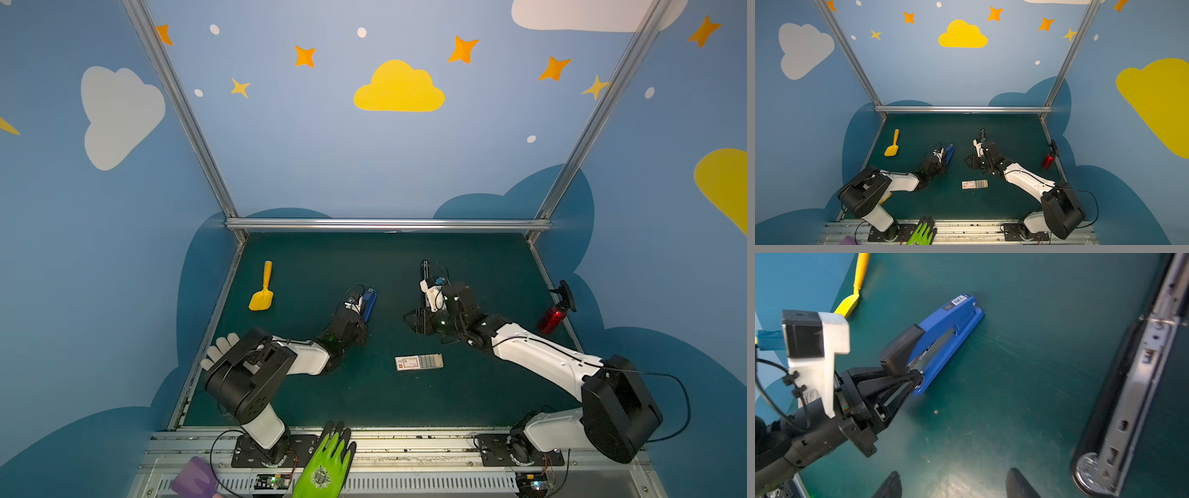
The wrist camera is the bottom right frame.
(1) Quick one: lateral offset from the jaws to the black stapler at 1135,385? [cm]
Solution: Right 14.7 centimeters
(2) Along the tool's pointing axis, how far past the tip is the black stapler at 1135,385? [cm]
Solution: ~5.9 centimeters
